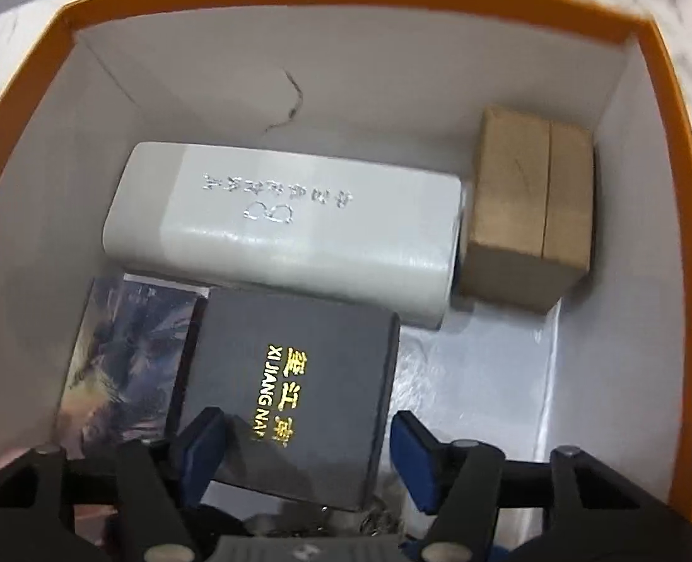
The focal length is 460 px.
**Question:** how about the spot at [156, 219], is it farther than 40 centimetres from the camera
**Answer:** nope

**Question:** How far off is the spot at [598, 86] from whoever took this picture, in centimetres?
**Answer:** 12.5 centimetres

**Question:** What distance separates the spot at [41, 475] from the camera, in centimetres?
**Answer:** 6.6 centimetres

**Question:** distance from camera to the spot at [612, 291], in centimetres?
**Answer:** 13.3 centimetres

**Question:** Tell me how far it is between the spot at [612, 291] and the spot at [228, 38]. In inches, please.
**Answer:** 5.7 inches

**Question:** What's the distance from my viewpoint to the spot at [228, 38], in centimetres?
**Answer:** 13.7 centimetres

